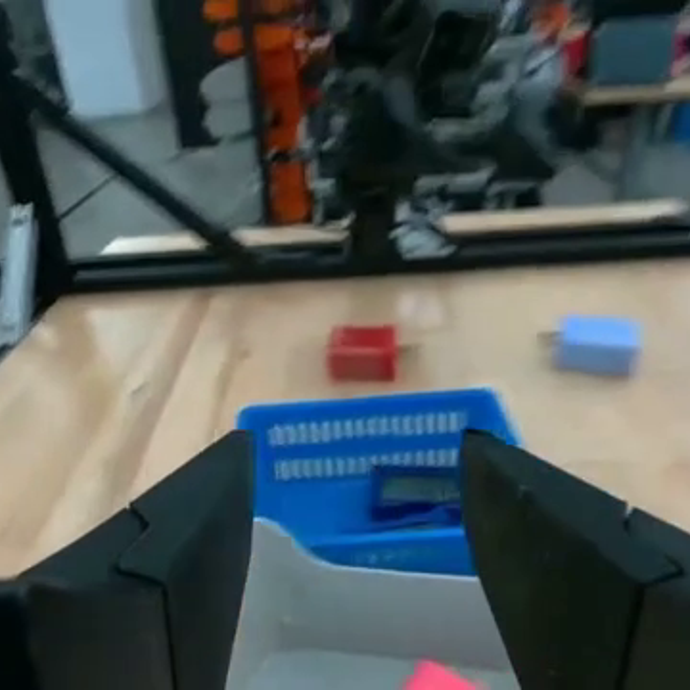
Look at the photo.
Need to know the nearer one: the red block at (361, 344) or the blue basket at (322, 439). the blue basket
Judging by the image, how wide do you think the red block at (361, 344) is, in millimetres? 52 millimetres
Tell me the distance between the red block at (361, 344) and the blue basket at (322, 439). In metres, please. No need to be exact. 0.13 metres
